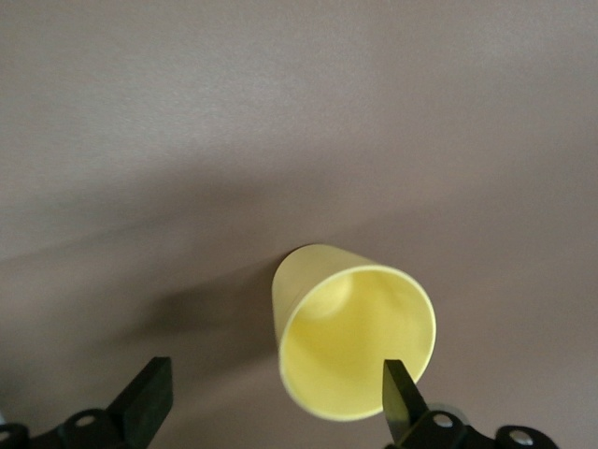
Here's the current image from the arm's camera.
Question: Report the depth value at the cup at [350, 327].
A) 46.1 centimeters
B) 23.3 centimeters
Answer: B

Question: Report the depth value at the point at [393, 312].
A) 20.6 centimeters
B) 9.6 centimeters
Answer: A

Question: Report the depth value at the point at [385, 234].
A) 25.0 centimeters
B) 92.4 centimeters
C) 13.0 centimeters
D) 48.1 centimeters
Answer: A

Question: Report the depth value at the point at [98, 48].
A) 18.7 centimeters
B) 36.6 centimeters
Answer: A

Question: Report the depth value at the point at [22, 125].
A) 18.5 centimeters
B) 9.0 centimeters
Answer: A

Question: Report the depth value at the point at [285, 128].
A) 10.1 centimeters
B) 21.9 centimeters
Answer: B

